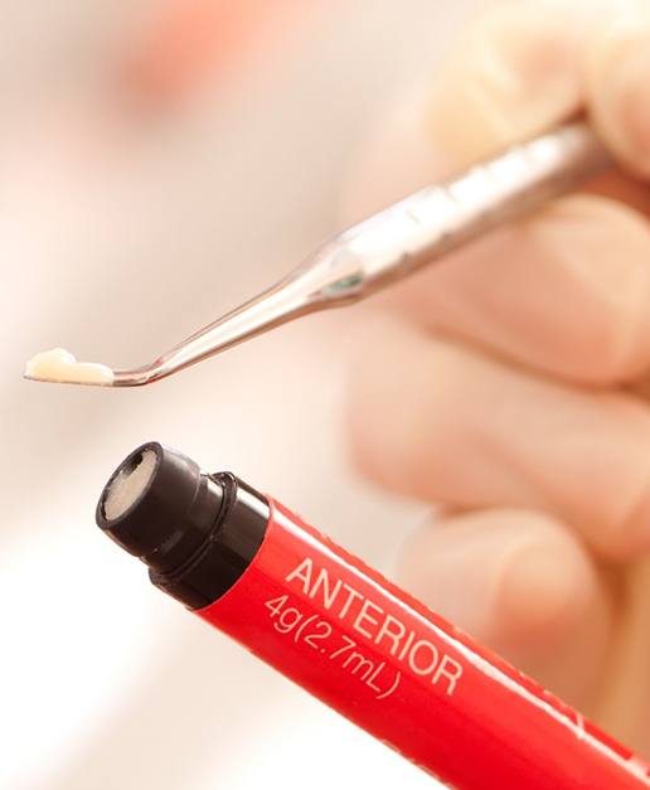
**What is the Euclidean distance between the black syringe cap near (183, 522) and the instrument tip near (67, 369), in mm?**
18 mm

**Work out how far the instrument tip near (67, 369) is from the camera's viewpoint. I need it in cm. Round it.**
16 cm

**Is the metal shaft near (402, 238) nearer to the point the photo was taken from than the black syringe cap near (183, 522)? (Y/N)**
N

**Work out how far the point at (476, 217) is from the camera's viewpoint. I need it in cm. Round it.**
20 cm

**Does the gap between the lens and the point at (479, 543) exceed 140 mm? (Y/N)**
Y

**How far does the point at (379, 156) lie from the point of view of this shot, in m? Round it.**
0.24 m

